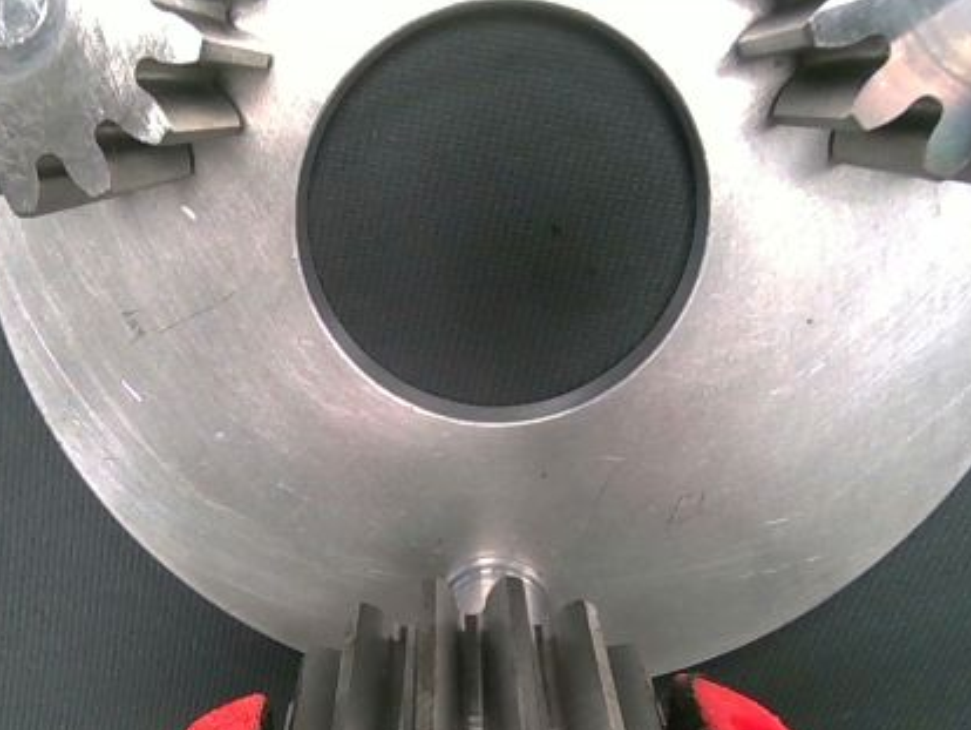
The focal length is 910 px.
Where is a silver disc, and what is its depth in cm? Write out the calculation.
Location: (859, 327)
Edges: (236, 84), (886, 550)
Size in pixels = √((886 - 236)² + (550 - 84)²) = 800 px
Actual size ≈ 10.3 cm
Depth = focal length · actual size / size in pixels = 910 · 10.3 / 800 = 11.7 cm
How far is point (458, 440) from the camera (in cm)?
12.1
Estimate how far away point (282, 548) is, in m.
0.13
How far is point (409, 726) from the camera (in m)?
0.08
